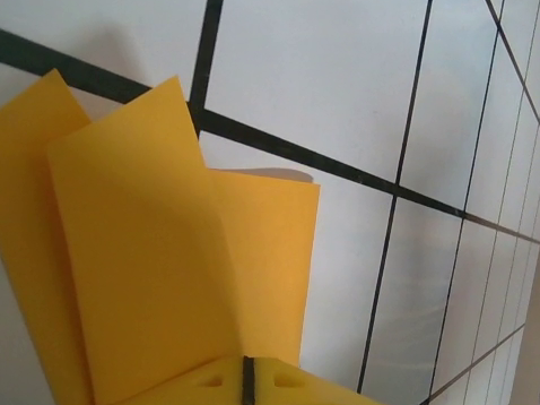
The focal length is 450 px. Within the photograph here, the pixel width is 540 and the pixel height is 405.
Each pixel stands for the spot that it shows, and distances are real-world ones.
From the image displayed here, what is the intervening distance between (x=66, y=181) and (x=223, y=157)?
3.3 centimetres

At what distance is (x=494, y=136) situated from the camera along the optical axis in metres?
0.27

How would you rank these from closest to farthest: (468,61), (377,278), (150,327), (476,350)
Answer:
(150,327), (377,278), (468,61), (476,350)

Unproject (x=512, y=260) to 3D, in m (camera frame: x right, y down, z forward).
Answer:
(0.212, 0.051, 0.402)

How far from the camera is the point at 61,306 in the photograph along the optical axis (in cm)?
6.3

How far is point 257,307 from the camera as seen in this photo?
0.10 m

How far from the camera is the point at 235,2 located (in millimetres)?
84

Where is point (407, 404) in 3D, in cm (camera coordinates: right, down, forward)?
(6.4, 9.5, 21.1)

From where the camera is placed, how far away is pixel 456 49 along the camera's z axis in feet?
0.63

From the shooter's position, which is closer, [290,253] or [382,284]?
[290,253]

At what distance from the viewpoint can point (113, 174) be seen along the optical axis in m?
0.07

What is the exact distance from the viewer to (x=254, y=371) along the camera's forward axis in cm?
8.1

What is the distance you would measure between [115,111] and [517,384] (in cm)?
70.6

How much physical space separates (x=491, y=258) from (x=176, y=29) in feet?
1.02

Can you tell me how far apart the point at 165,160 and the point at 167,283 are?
2.1 centimetres

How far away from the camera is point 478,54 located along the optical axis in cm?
22.0

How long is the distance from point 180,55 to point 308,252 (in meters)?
0.06

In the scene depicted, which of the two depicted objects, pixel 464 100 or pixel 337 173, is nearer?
pixel 337 173

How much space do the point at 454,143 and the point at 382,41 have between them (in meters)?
0.09

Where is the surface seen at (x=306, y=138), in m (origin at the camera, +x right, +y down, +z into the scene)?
(0.009, -0.015, 0.110)

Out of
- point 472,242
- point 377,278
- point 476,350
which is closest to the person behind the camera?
point 377,278

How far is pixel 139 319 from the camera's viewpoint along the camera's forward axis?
0.07m

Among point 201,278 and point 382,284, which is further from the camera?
point 382,284
